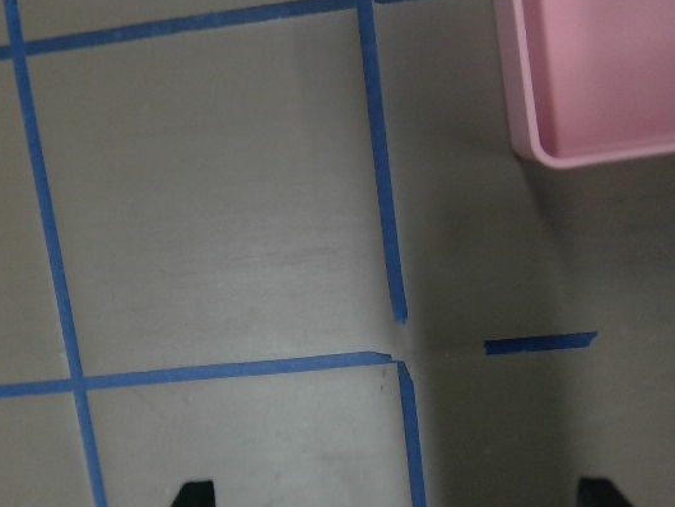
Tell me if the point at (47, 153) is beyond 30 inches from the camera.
no
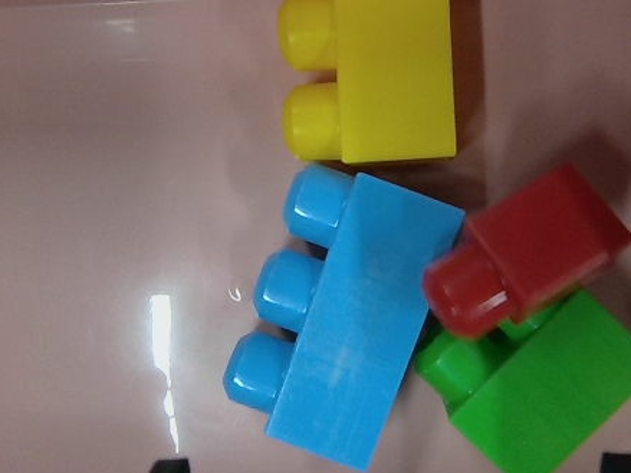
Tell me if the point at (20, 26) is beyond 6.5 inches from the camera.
yes
